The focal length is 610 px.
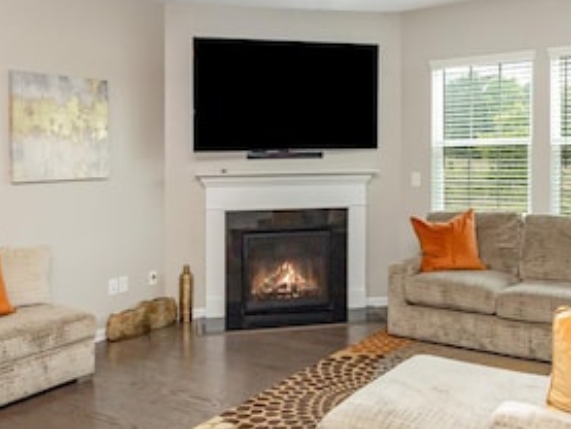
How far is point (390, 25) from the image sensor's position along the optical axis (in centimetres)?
533

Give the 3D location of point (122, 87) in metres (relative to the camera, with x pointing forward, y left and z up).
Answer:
(4.85, 1.28, 1.02)

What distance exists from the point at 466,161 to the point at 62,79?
3292mm

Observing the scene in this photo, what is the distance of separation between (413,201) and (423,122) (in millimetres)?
707

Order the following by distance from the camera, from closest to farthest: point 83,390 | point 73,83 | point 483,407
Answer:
point 483,407, point 83,390, point 73,83

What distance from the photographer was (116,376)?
3.95m

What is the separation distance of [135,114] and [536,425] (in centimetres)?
401

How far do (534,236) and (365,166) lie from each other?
1595 millimetres

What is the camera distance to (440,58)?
203 inches

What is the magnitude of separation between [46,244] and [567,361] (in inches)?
144

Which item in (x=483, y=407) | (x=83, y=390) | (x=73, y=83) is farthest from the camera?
(x=73, y=83)

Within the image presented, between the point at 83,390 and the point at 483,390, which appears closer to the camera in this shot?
the point at 483,390

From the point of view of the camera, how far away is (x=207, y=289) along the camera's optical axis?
5.14 meters

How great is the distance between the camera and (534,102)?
15.6 feet

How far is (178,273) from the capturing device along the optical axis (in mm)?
5252

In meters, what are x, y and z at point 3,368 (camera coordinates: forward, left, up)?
(3.41, 1.49, -0.80)

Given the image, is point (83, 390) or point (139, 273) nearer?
point (83, 390)

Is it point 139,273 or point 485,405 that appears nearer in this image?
point 485,405

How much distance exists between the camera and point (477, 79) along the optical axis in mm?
5058

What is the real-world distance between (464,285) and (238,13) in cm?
288

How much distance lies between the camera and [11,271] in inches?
155

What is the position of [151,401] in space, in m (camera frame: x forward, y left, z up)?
(3.54, 0.73, -1.03)

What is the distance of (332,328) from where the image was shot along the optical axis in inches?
196
